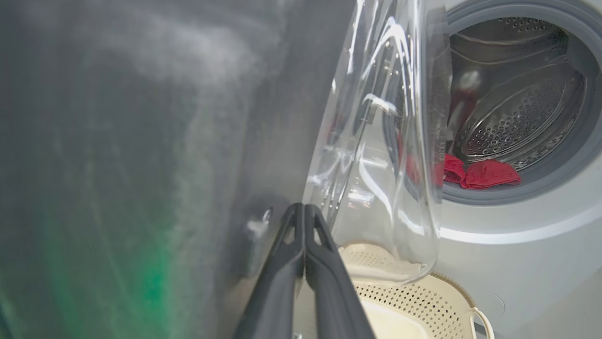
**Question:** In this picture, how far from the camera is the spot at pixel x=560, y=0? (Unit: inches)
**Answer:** ~11.8 inches

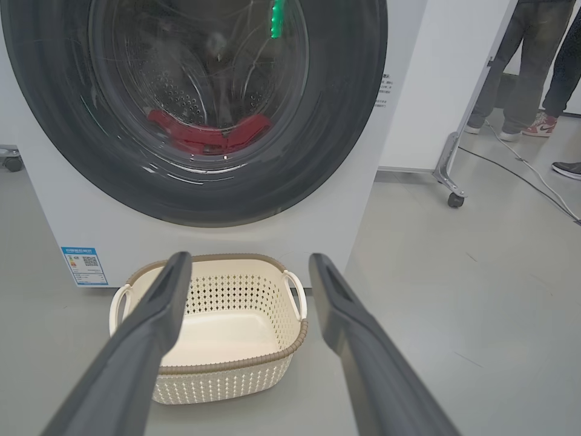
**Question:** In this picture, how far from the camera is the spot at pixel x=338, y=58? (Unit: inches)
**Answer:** ~15.3 inches

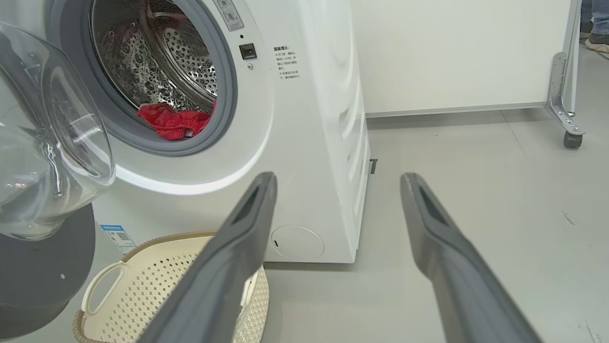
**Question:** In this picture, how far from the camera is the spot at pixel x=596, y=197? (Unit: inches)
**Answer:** ~25.4 inches

